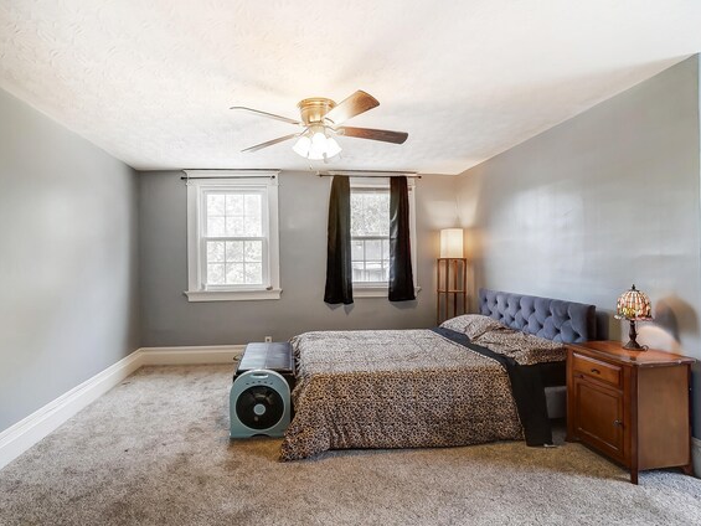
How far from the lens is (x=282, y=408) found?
2.62 metres

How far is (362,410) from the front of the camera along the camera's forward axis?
2481 mm

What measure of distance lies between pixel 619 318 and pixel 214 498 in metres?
2.67

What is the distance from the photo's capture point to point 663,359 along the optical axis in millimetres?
2187

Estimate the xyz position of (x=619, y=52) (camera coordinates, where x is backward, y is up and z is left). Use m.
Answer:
(-2.13, 1.15, -1.47)

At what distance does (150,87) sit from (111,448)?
7.88 ft

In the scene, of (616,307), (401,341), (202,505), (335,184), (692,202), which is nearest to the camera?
(202,505)

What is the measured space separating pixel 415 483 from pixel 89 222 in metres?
3.41

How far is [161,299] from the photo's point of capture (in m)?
4.47

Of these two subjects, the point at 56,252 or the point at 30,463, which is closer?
the point at 30,463

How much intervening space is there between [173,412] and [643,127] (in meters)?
4.03

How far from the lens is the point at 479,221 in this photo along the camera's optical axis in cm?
449

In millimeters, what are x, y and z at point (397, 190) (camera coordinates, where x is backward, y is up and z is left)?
(-4794, 924, -591)

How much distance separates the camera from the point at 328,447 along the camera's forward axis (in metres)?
2.42

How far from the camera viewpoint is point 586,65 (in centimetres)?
225

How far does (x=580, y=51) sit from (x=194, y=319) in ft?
14.4

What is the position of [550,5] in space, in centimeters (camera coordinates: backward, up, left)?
(-170, 114, -88)

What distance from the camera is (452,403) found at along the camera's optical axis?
255 cm

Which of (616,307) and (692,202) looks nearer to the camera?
(692,202)

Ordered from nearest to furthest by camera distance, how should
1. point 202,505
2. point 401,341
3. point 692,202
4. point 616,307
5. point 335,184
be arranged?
point 202,505 → point 692,202 → point 616,307 → point 401,341 → point 335,184

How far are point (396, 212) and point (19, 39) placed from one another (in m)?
3.76

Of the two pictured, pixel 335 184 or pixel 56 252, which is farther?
pixel 335 184

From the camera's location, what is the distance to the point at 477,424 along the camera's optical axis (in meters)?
2.56
